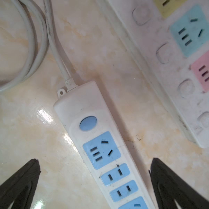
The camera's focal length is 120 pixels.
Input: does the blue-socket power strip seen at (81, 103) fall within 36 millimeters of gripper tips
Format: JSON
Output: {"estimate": false}
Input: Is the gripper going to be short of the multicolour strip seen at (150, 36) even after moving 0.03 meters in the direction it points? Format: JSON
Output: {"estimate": true}
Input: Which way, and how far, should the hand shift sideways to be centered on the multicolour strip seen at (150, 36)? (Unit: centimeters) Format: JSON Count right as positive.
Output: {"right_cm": 5.7}
